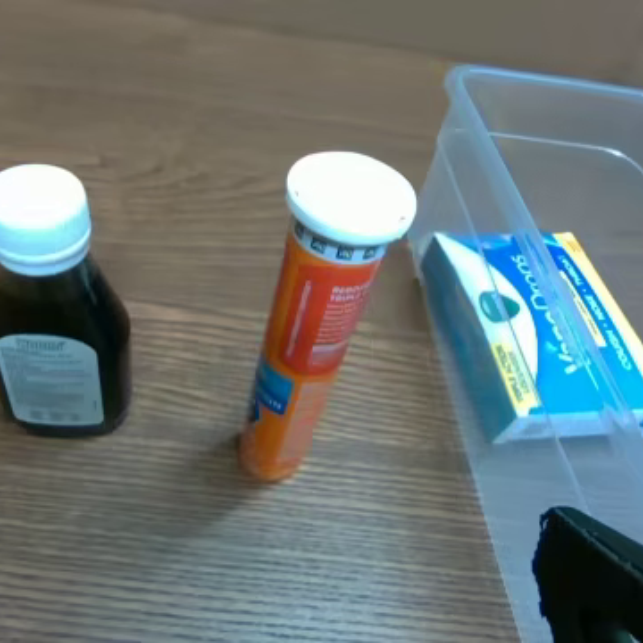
Turning the picture 90 degrees anticlockwise into portrait, which half would hold the white cap @ column 34, row 202, the top or bottom?
Answer:
bottom
If a perception system reported the white cap @ column 34, row 202's side relative to the gripper in the camera view with left and right swapped by a bug, which side would it report, left or right?
Answer:
right
Starting a slow upward pan at the bottom of the picture, which would a viewer see before the other: the brown bottle @ column 54, row 318 or the white cap @ column 34, row 202?
Answer:
the brown bottle
